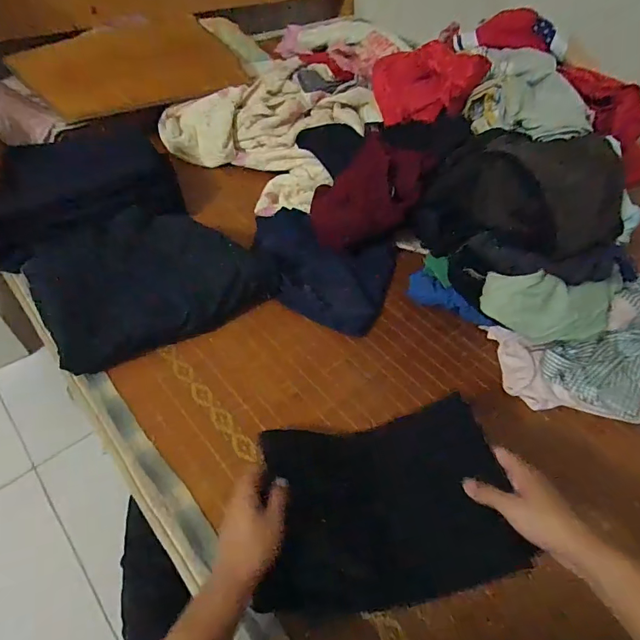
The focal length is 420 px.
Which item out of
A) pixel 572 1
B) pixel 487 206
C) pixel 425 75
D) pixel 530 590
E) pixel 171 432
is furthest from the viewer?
pixel 572 1

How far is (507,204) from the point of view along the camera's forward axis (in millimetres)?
689

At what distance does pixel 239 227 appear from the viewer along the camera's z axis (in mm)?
961

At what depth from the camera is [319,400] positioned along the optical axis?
711mm

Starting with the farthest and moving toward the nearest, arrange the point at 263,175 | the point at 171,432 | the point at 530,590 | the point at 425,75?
the point at 263,175, the point at 425,75, the point at 171,432, the point at 530,590

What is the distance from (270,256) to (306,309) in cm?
12.9

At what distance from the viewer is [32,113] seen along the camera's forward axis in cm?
109.3

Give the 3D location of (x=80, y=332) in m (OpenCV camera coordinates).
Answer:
(-0.400, 0.021, 0.706)

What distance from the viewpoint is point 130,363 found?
71.6 centimetres

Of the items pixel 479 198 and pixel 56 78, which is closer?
pixel 479 198

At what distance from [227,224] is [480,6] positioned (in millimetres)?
1576

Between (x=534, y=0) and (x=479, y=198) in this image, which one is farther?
(x=534, y=0)

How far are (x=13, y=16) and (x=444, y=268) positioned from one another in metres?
1.613

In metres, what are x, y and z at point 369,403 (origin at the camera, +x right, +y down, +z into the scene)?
(0.082, 0.140, 0.710)

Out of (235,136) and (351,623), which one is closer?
(351,623)

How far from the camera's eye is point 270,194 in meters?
1.026

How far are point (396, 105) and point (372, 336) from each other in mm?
592

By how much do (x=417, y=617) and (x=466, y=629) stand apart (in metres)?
0.057

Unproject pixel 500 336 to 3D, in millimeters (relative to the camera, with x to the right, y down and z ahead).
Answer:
(342, 31, 801)

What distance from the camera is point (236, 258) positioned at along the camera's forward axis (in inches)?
32.56

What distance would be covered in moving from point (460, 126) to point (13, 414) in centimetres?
123.4

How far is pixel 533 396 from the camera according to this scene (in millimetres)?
734

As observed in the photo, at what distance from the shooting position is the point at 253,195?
1.048 meters
